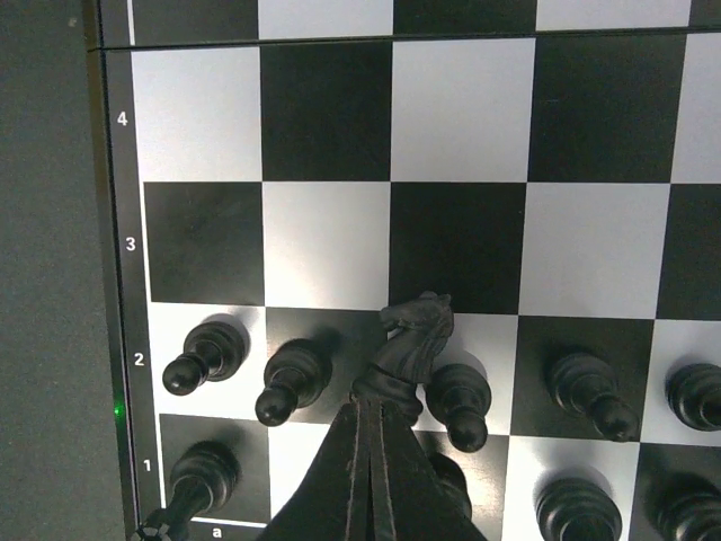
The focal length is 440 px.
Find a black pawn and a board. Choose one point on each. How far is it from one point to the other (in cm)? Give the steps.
Black pawn: pixel (456, 391), depth ≈ 10.2 cm
Board: pixel (317, 162), depth ≈ 10.6 cm
Difference across the image ≈ 6.3 cm
Depth difference = 10.6 - 10.2 = 0.4 cm
Straight-line distance = √(difference across the image² + depth difference²) = √(6.3² + 0.4²) = 6.3 cm
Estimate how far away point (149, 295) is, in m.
0.117
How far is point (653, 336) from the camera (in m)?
0.104
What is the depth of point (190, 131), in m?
0.108
